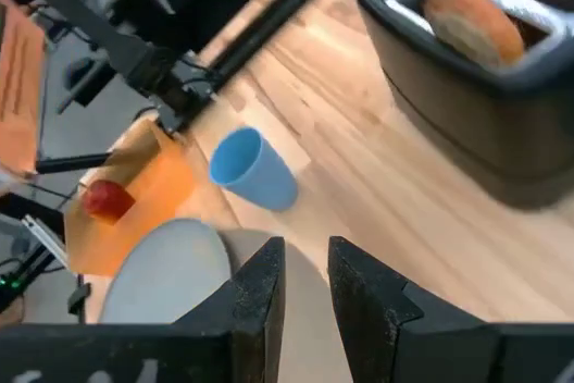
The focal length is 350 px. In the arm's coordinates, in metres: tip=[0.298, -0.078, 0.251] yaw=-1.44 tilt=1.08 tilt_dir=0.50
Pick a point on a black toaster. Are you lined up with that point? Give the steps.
Black toaster: at (524, 121)
Spot straight below the gripper: (468, 362)
Offset right in the picture ≈ 0.090 m
Offset up in the picture ≈ 0.114 m
Picture right, in the arm's axes = (cos(yaw), sin(yaw)) = (cos(-1.44), sin(-1.44)) = (0.130, -0.991)
Picture up, in the arm's axes = (-sin(yaw), cos(yaw)) = (0.991, 0.130)
Move = offset right × picture right + offset up × picture up = 0.090 × (0.130, -0.991) + 0.114 × (0.991, 0.130) = (0.125, -0.074) m
Target = tip + move = (0.298, -0.078) + (0.125, -0.074) = (0.423, -0.152) m
Distance to move = √(0.125² + (-0.074)²) = 0.145 m
Lined up (within 0.02 m)? 0.145 ≥ 0.02, so no
